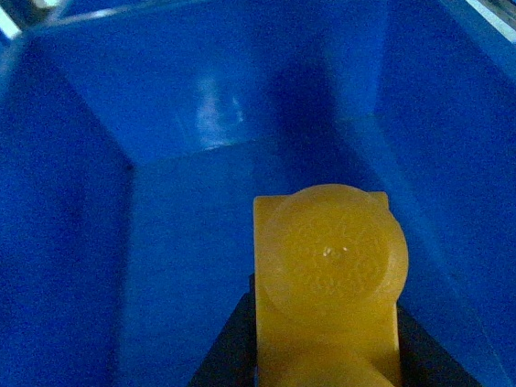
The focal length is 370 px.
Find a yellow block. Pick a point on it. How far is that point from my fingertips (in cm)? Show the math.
Where the fingertips would meet: pixel (315, 310), depth ≈ 10.0 cm
Yellow block: pixel (331, 250), depth ≈ 7.2 cm
Forward = object depth − fingertip depth = 7.2 − 10.0 = -2.8 cm
Right of the fingertips ≈ 0.1 cm
Down from the fingertips ≈ -1.8 cm
Total distance = √(forward² + right² + down²) = √((-2.8)² + 0.1² + (-1.8)²) = 3.3 cm
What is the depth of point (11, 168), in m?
0.260
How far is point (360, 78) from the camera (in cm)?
39.4
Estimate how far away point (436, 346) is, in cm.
7.3
